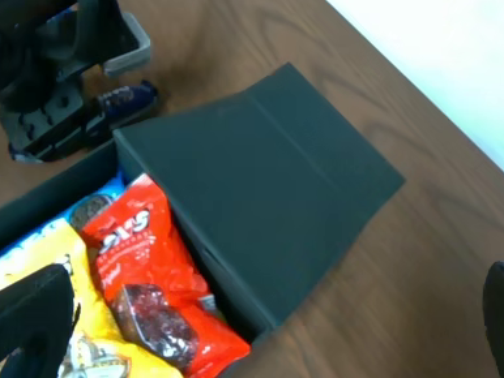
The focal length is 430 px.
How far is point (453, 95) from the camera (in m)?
0.552
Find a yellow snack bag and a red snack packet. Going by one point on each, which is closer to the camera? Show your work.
Yellow snack bag: at (102, 356), depth ≈ 27.9 cm
Red snack packet: at (154, 287), depth ≈ 31.4 cm
Depths: 27.9 < 31.4
Answer: yellow snack bag
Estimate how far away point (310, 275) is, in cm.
35.2
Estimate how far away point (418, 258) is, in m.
0.449
